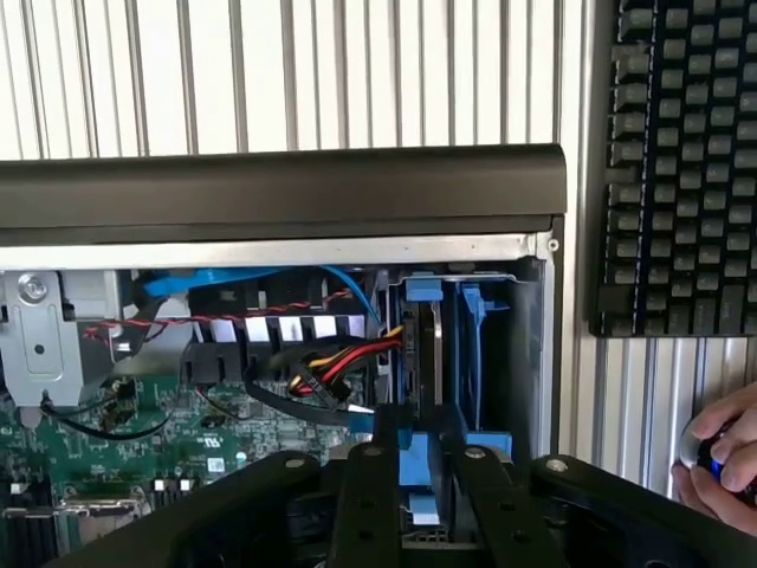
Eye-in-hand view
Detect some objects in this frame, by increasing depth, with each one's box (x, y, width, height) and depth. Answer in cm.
1. black keyboard: [591, 0, 166, 337]; 32.9 cm
2. black power cable: [40, 342, 152, 99]; 35.4 cm
3. green circuit board: [0, 376, 351, 175]; 37.4 cm

